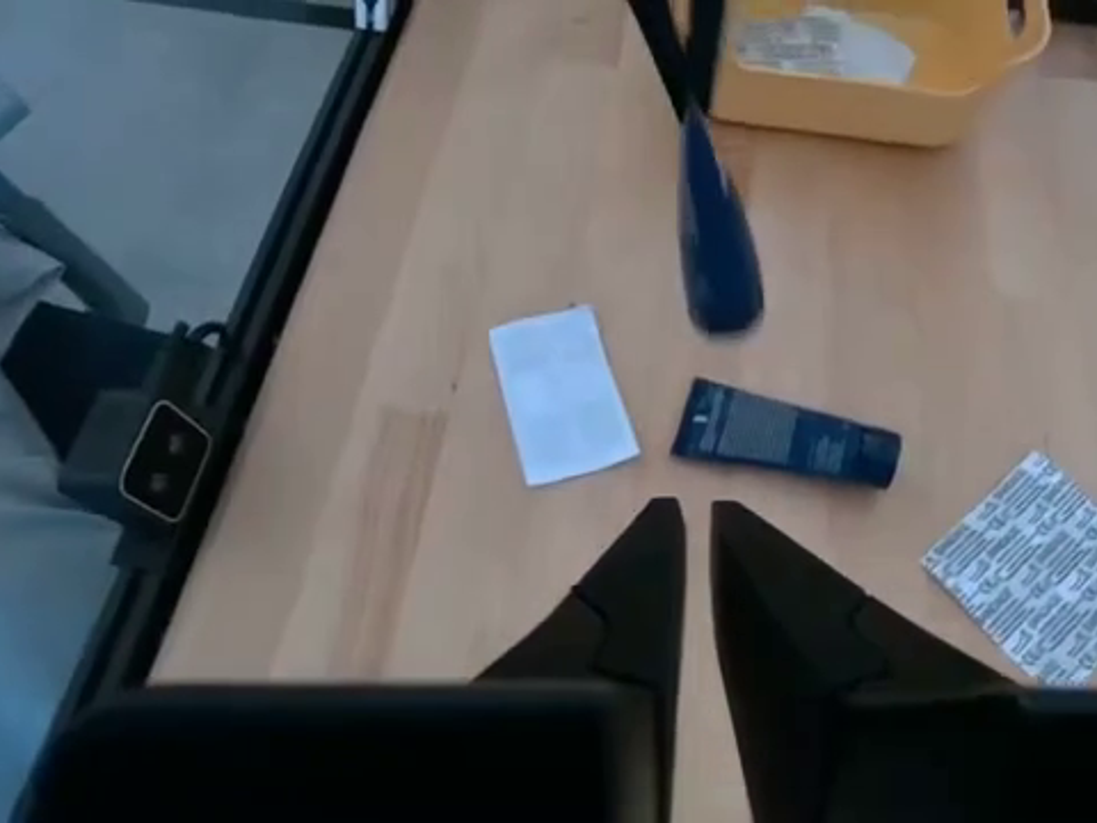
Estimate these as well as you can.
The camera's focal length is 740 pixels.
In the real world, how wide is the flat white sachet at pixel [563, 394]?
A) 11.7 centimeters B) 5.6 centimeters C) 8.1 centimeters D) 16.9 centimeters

B) 5.6 centimeters

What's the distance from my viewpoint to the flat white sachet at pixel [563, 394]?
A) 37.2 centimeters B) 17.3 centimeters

A) 37.2 centimeters

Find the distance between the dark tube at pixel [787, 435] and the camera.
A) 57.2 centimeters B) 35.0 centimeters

B) 35.0 centimeters

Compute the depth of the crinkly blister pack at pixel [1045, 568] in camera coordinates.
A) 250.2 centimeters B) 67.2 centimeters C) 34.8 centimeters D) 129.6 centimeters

C) 34.8 centimeters

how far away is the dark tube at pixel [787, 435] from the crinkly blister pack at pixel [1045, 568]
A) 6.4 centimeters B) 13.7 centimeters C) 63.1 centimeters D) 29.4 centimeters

B) 13.7 centimeters

